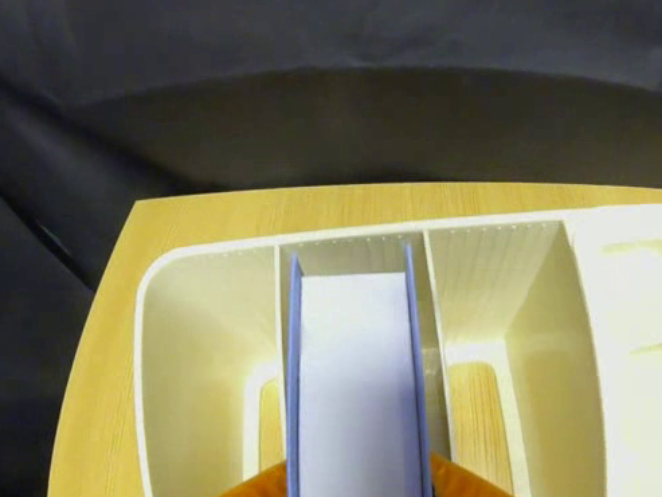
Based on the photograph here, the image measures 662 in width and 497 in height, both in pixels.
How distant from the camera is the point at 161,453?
0.189 metres

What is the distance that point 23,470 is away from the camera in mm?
569

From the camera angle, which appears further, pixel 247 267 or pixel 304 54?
pixel 304 54

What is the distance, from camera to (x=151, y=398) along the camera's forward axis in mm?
197

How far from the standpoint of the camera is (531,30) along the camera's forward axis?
302 mm

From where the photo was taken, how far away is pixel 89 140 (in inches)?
18.39

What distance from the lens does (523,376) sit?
30.6 centimetres

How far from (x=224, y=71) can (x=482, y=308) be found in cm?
33.6

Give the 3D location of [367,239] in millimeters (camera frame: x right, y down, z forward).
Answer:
(19, -5, 227)

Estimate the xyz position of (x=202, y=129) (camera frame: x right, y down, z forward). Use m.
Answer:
(-0.143, -0.150, 0.439)

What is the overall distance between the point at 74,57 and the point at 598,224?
493mm

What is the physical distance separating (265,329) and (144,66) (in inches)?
12.48

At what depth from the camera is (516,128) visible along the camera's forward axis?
15.65 inches

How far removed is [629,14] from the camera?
25.8 cm

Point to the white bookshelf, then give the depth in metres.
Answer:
(655, 360), 0.189 metres

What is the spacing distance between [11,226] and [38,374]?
31.0cm

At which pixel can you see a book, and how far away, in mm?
[360, 468], 103 mm

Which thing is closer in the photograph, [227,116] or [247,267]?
[247,267]

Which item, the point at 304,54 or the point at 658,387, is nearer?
the point at 658,387
